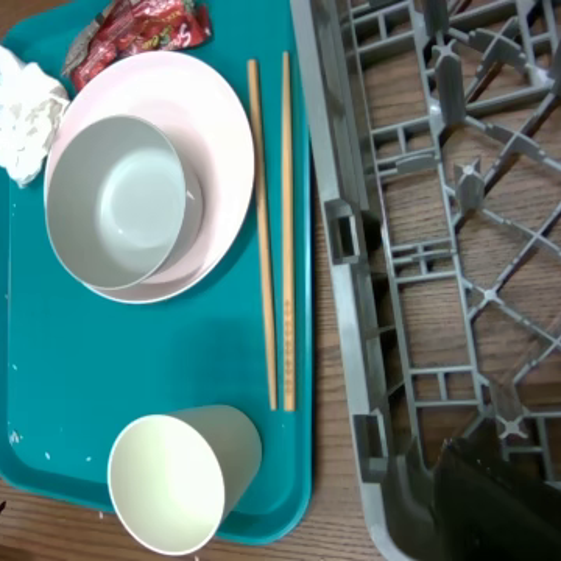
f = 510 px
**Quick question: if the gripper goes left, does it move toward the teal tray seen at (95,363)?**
Yes

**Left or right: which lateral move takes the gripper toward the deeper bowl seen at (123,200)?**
left

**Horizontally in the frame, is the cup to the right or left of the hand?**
left

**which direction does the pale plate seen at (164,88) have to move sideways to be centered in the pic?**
right

